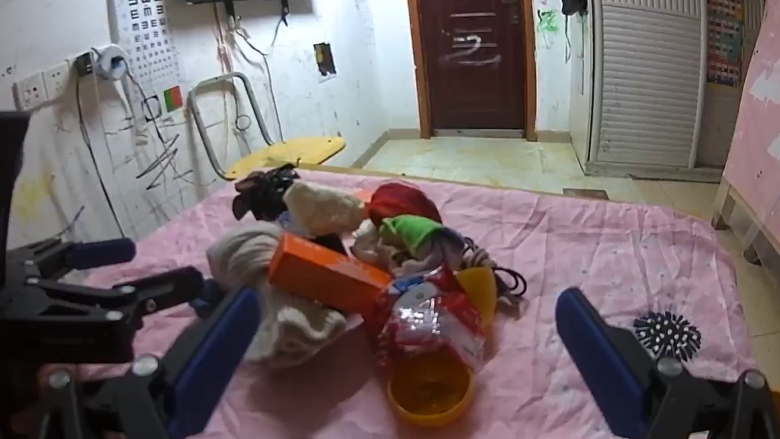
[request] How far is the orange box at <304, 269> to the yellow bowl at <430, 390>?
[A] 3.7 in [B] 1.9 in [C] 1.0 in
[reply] [A]
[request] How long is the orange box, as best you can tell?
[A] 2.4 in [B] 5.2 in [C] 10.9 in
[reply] [A]
